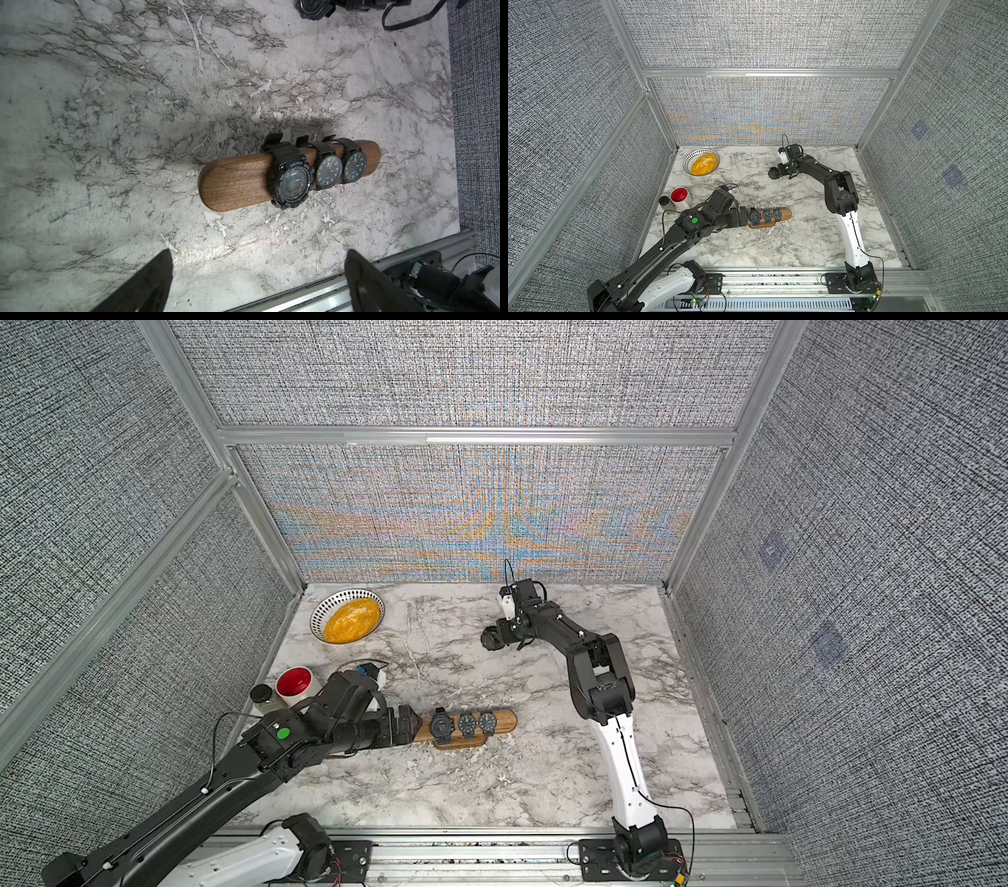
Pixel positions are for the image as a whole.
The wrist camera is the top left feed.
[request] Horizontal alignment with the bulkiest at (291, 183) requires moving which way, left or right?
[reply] Right
